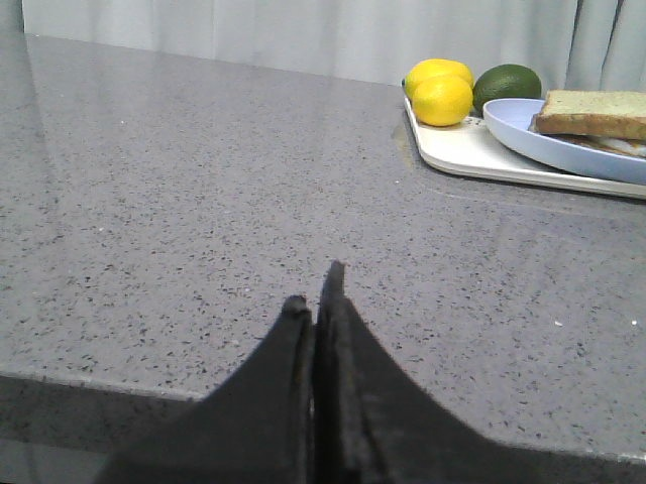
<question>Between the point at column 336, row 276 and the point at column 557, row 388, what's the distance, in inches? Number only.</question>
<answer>5.4</answer>
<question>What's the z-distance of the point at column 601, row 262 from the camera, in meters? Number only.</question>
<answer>0.319</answer>
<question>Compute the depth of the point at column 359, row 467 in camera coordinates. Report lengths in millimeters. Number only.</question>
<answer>62</answer>
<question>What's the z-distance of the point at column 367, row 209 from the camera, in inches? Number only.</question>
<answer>13.8</answer>
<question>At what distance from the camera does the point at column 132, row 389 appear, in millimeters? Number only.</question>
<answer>187</answer>
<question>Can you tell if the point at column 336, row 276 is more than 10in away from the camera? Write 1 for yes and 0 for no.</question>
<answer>0</answer>
